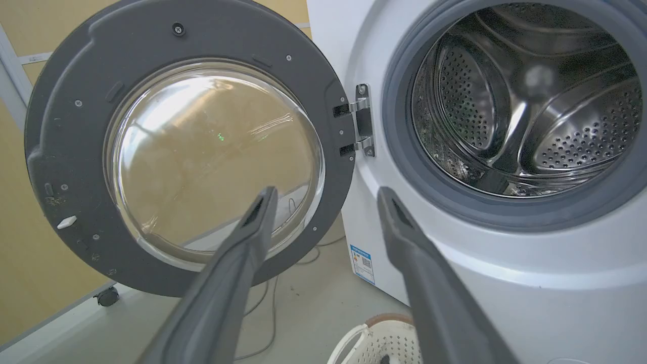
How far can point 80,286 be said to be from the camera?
0.755 m

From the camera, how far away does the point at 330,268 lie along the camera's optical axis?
0.807 m

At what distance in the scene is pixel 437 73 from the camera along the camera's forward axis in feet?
2.360

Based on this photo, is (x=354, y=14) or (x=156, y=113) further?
(x=354, y=14)

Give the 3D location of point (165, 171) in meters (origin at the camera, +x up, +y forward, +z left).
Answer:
(0.013, 0.330, 0.213)

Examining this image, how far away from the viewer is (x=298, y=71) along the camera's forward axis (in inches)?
14.89

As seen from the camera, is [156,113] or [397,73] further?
[397,73]

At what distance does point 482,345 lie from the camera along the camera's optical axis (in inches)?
2.04

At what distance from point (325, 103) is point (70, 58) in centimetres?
33.0

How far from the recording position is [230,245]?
81 mm

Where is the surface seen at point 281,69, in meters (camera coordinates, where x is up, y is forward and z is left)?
(0.165, 0.367, 0.061)

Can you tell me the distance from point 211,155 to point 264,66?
14.8cm

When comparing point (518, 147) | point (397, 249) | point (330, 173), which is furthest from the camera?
point (518, 147)

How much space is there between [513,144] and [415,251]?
2.434ft

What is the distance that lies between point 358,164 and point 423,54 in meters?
0.234

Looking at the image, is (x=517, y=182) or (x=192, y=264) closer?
(x=192, y=264)

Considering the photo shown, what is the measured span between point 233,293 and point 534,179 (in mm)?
802

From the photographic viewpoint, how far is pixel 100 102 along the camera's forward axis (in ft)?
0.948

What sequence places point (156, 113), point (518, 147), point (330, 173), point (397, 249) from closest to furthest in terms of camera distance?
point (397, 249)
point (156, 113)
point (330, 173)
point (518, 147)

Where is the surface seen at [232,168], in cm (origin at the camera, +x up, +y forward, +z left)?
(1.7, 35.9, 13.2)

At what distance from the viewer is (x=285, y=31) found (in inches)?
13.82

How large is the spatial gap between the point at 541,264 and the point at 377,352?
333mm

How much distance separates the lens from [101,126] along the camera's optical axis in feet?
0.970
